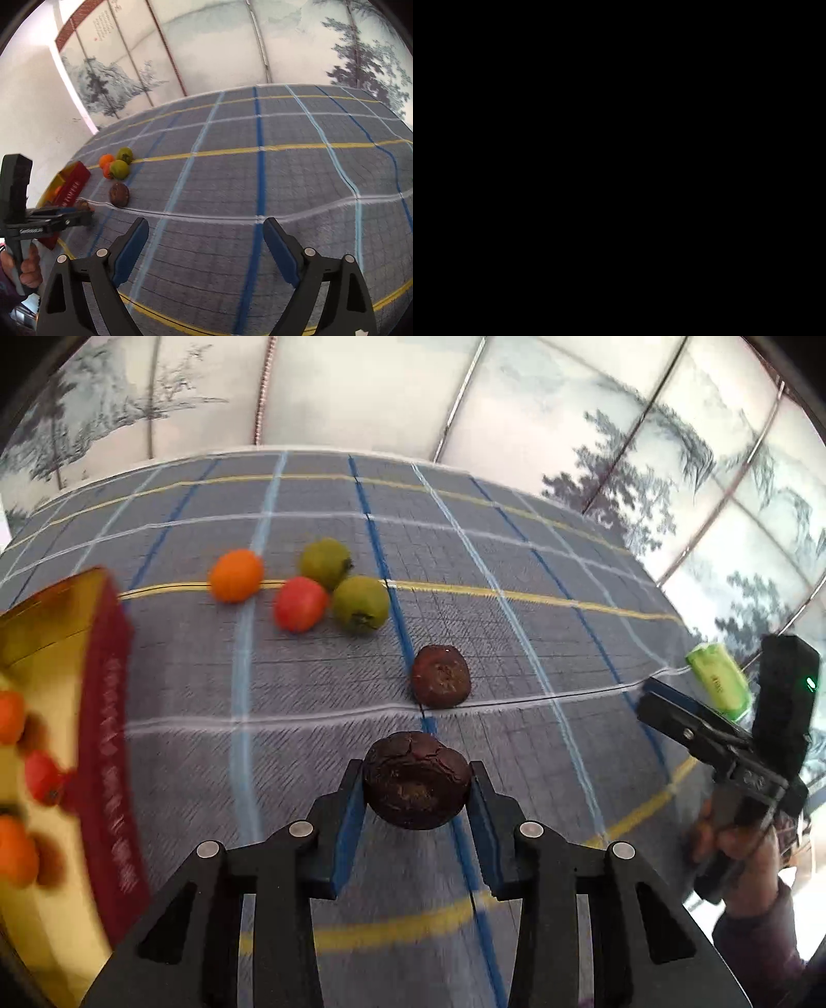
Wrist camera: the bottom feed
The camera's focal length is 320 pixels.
[request] need width of the dark cracked fruit near (415, 786)
[reply] 3.8 cm
[request] What's the depth of the dark cracked fruit near (415, 786) in this frame?
[reply] 10.1 cm
